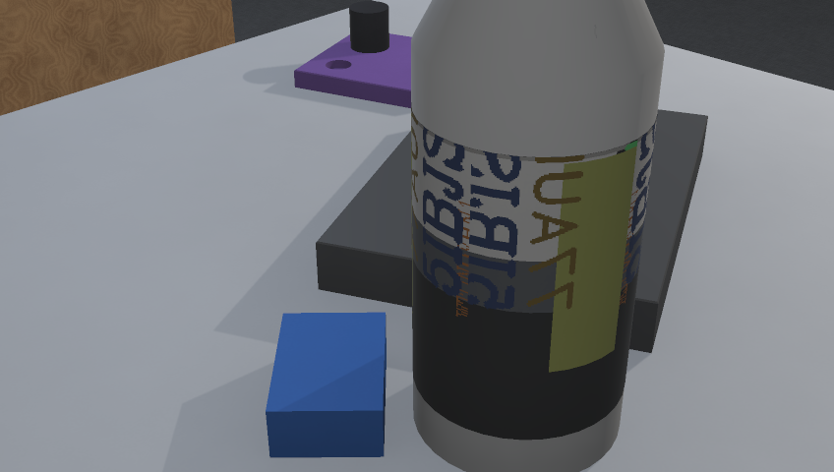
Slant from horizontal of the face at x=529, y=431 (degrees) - 90°
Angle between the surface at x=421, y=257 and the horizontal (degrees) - 90°
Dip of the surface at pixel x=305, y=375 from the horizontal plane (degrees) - 0°
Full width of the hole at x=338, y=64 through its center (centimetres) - 1.3 centimeters
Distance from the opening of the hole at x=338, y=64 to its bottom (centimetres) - 0.4 centimeters
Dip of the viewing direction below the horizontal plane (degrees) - 30°
